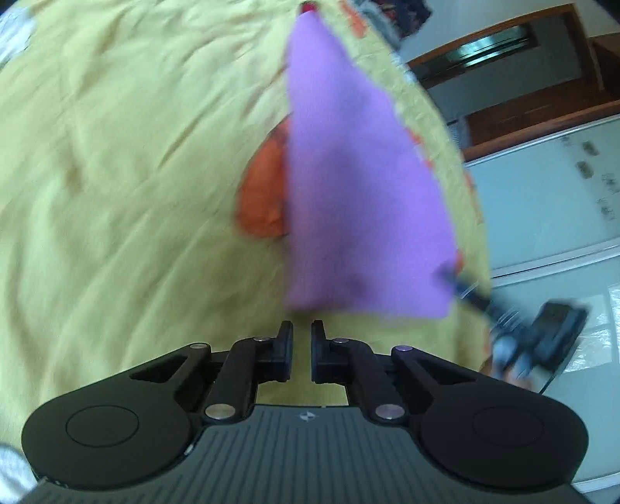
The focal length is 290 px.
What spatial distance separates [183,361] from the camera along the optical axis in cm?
8.2

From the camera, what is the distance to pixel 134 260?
11.3cm

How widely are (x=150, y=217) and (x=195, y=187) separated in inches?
1.20

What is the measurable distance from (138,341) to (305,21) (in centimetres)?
33.7

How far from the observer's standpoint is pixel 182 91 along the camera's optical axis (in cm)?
14.2

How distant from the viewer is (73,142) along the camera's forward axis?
3.67 inches

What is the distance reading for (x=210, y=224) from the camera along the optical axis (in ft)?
0.47

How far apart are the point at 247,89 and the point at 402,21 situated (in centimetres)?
199.7

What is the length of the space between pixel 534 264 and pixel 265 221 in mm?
1118

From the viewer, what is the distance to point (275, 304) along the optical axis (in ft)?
0.53

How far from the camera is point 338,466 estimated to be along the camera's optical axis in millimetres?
44

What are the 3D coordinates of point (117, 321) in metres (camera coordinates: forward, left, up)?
(0.102, 0.080, -0.026)

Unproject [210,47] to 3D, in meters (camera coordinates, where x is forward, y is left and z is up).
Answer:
(0.160, 0.069, 0.155)

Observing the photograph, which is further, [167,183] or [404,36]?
[404,36]

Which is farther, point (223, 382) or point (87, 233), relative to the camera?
point (87, 233)

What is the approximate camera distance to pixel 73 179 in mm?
94

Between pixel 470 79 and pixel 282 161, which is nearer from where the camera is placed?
pixel 282 161

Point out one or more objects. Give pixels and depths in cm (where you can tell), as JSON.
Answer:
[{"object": "purple knit garment", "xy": [348, 186]}, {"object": "yellow flowered bedspread", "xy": [116, 193], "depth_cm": 11.0}, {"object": "white cupboard", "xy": [550, 202], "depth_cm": 91.0}]
